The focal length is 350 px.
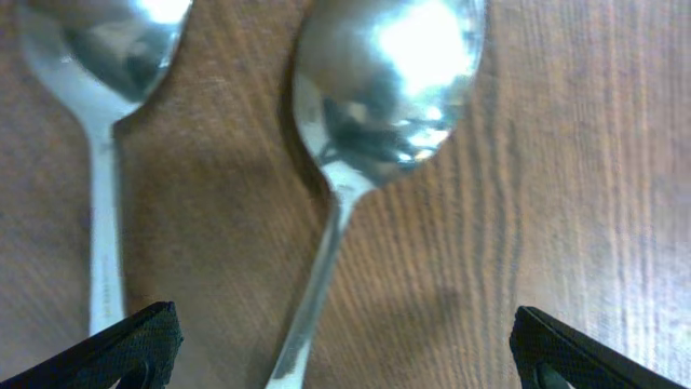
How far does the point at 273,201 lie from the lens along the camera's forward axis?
0.11 metres

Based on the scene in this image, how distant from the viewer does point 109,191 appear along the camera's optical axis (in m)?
0.12

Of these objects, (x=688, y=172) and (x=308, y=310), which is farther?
(x=308, y=310)

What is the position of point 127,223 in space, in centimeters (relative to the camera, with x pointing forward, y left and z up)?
(12.1, 7.5, -1.0)

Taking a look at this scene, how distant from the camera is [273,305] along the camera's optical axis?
0.13 meters

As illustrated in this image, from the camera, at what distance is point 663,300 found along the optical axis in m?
0.11

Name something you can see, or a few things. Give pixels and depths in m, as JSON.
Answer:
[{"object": "spoon", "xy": [390, 75], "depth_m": 0.086}]

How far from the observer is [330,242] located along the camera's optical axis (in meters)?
0.12

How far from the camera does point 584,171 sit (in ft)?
0.32

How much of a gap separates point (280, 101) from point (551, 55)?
0.07 meters

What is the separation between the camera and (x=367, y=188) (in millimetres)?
101

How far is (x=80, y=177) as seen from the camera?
0.12 m

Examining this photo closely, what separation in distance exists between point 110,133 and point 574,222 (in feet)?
0.47

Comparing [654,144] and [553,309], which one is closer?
[654,144]

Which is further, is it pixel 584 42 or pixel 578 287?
pixel 578 287

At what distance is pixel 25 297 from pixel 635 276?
224mm

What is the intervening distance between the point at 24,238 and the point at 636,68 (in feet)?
0.66

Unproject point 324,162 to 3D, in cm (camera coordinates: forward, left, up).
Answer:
(9.6, 0.5, 0.8)
